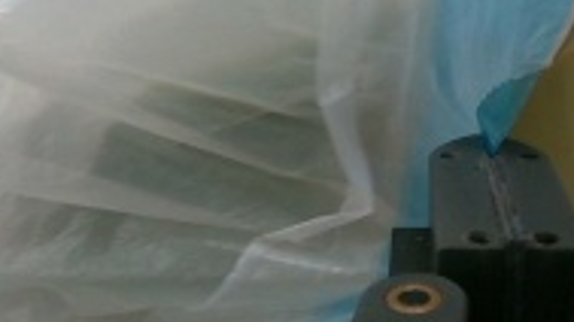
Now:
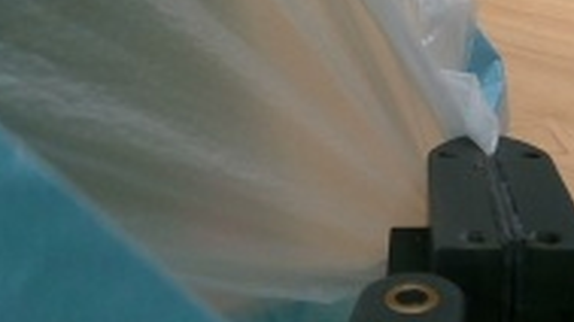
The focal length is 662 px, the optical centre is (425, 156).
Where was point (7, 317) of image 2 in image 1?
hidden
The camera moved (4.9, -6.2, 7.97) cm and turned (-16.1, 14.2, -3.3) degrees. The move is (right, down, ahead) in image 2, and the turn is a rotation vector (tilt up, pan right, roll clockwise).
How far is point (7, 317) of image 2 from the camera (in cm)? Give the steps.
In image 1: hidden, so can't triangulate
Estimated depth ≈ 12.3 cm
